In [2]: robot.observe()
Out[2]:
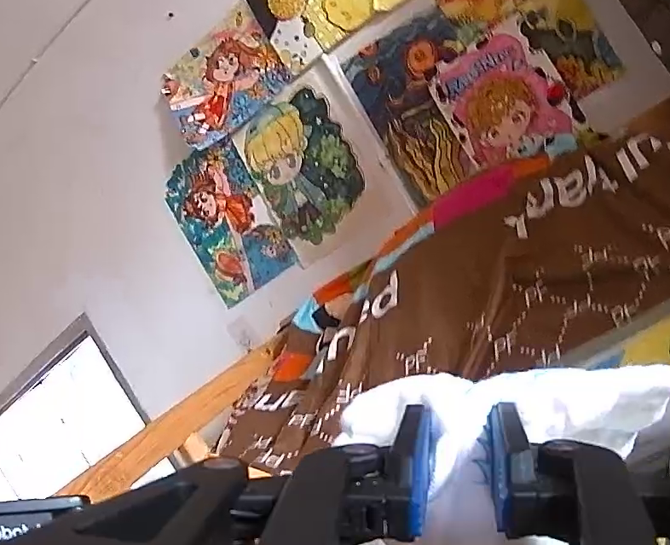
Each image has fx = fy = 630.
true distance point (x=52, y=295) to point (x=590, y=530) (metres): 2.056
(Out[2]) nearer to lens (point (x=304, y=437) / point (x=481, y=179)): point (x=304, y=437)
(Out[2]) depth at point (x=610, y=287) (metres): 0.652
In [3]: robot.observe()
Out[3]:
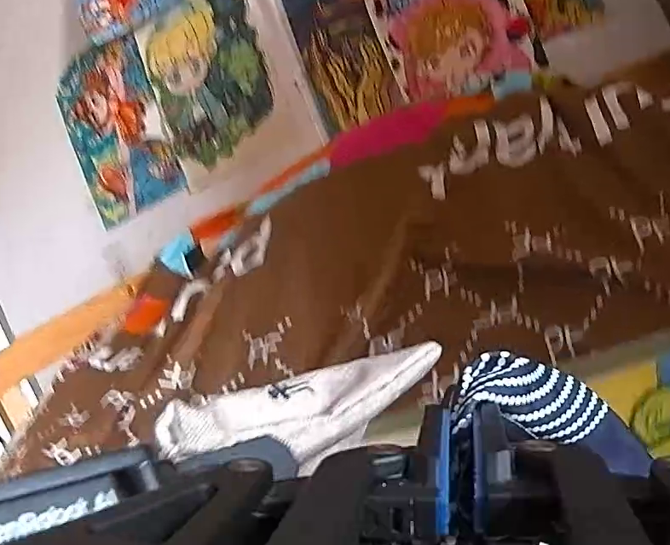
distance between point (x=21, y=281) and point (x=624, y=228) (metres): 1.481
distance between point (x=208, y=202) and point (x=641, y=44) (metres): 0.866
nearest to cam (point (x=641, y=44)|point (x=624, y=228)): point (x=624, y=228)
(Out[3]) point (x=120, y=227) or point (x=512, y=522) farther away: point (x=120, y=227)
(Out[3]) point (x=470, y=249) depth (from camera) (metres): 0.520
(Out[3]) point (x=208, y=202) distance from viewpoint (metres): 1.255
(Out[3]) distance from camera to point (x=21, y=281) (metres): 1.499
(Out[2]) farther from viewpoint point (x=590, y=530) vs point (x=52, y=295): point (x=52, y=295)
